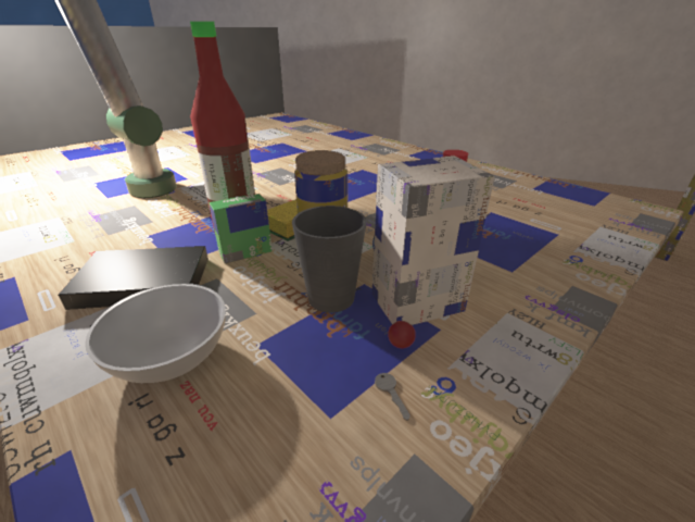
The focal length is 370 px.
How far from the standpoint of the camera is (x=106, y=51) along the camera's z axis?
24.71 inches

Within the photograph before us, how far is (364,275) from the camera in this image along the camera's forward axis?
52.2cm

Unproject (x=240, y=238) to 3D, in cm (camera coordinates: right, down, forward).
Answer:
(-15.5, -3.2, 53.9)

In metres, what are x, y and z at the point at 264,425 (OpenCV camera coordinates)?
(-0.072, 0.143, 0.324)

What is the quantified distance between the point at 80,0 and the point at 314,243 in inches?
22.61

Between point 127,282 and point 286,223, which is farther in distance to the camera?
point 286,223

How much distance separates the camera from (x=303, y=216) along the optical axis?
44.2cm

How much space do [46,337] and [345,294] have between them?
1.111 ft

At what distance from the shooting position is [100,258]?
0.512m

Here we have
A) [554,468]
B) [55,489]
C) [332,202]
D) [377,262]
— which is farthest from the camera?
[554,468]

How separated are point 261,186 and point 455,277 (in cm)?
53.5

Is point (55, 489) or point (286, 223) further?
point (286, 223)

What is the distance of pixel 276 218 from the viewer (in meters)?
0.601

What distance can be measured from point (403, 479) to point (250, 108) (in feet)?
4.700

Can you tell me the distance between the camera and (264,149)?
1.065 metres

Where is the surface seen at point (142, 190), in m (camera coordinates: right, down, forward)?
(-0.409, -0.140, 0.744)

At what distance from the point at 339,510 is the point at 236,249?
373 millimetres

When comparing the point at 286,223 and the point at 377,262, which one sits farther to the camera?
the point at 286,223

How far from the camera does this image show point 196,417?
33.1 cm

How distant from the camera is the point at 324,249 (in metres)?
0.394

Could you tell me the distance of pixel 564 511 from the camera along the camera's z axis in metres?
0.900

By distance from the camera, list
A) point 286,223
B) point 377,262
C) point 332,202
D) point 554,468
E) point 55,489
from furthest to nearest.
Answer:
point 554,468 > point 286,223 > point 332,202 > point 377,262 > point 55,489

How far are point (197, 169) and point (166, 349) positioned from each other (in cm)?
63.5
